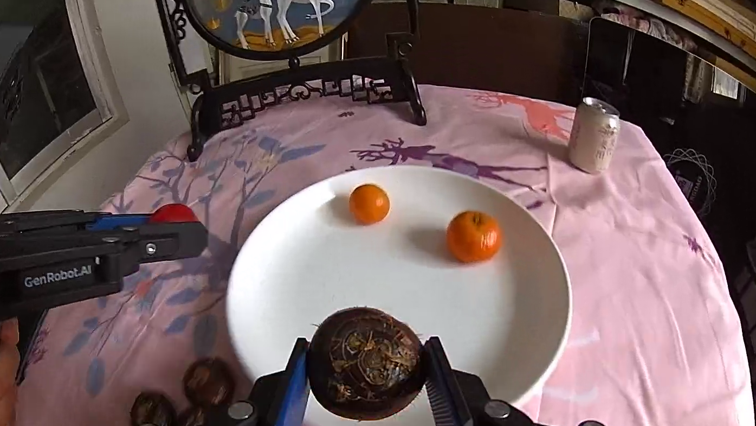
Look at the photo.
Operator: From the camera's view, a person staring at the can near (596, 122) hears 'look at the large dark fruit near (364, 357)'. Which way do they turn, left or right?
Robot: Left
Operator: Which direction, left or right, would the can near (596, 122) need to go to end up on the other side of the large dark fruit near (364, 357) as seen by the camera?
Robot: Left
Operator: If the photo is trimmed a little at a time from the bottom, which of the large dark fruit near (364, 357) or the can near (596, 122) gets cut off first?
Robot: The large dark fruit
